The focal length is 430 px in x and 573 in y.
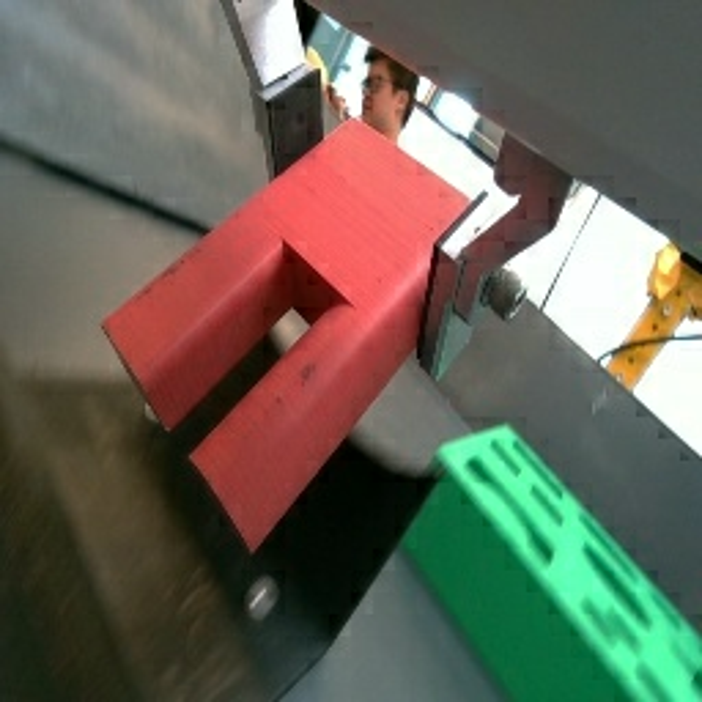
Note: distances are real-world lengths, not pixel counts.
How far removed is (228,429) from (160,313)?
3.5 cm

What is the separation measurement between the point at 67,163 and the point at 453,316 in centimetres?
28.8

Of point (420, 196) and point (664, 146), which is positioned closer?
point (664, 146)

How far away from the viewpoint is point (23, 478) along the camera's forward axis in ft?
0.43

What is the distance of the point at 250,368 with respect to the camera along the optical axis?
18.5 centimetres

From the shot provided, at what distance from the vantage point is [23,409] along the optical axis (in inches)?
5.74

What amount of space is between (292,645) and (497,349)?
470 millimetres

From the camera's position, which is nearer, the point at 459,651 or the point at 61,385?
the point at 61,385

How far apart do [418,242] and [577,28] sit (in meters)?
0.07

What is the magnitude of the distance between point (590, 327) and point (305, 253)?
2025 millimetres

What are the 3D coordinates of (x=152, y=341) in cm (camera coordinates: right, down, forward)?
(-5.1, -0.2, 11.3)

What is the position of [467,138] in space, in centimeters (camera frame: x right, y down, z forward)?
(81.4, -104.1, 278.0)

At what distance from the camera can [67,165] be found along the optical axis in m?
0.29

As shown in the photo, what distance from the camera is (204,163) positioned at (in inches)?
15.74

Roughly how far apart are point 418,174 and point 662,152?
0.275 ft

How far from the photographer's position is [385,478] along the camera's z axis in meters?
0.15

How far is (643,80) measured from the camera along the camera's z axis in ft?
0.20

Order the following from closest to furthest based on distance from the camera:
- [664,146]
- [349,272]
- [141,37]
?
1. [664,146]
2. [349,272]
3. [141,37]

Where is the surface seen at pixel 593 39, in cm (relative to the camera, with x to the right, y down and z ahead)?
(3.8, -3.5, 6.4)

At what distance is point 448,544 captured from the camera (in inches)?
9.43

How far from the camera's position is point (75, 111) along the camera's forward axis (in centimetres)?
29.7

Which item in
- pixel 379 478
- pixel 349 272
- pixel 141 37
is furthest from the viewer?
pixel 141 37

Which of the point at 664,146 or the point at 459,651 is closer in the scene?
the point at 664,146
